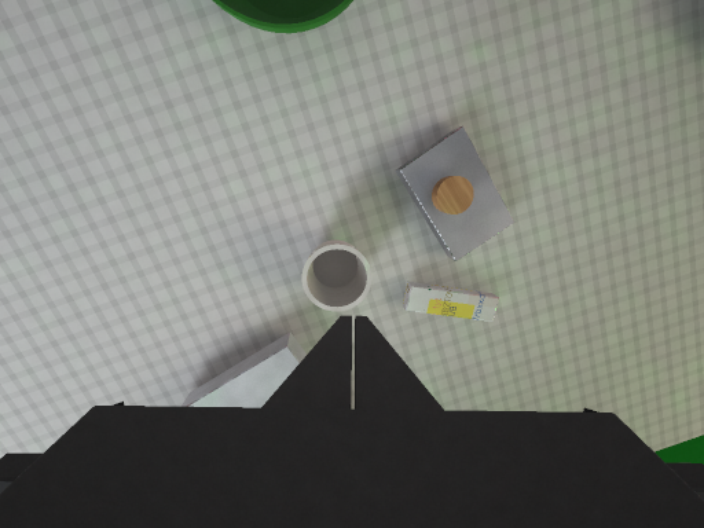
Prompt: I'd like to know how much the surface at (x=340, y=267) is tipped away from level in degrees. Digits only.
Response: 0

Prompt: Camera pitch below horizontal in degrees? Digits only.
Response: 75

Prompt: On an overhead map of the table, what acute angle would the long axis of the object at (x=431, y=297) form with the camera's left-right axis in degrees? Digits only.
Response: 10

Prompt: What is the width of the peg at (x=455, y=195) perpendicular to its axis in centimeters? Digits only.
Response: 2.3

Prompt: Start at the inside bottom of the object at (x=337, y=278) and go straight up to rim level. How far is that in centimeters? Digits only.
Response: 2.9

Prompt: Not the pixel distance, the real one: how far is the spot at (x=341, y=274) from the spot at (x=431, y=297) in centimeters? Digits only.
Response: 6.3

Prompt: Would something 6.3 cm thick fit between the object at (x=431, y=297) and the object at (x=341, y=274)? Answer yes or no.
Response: No

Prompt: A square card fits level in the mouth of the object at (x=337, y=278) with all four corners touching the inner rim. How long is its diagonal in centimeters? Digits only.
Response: 3.5

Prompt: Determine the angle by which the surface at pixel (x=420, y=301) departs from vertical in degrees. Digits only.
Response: 90

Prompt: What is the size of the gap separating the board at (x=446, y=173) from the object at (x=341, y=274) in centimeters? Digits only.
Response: 4.8

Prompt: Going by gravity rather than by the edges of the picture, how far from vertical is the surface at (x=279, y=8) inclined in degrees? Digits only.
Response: 89

